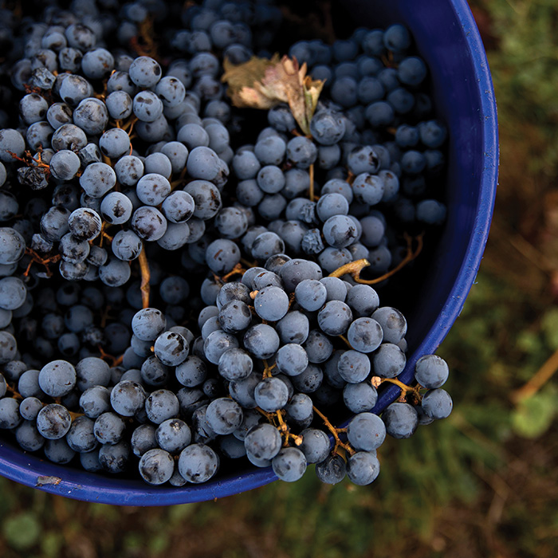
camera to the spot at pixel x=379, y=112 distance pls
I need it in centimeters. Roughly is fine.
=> 35
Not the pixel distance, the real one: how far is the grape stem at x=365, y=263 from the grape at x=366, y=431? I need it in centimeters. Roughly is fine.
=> 7
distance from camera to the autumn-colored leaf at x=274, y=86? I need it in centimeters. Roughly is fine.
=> 35
